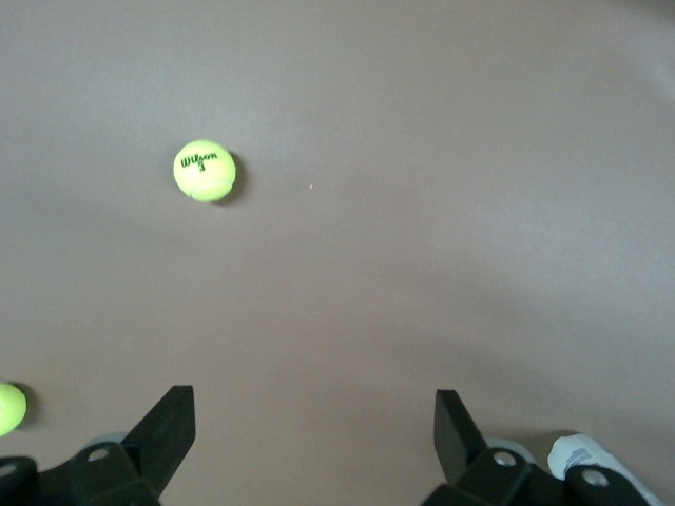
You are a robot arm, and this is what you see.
Width-wise, the tennis ball at (205, 171) comes in at 6.7 cm.
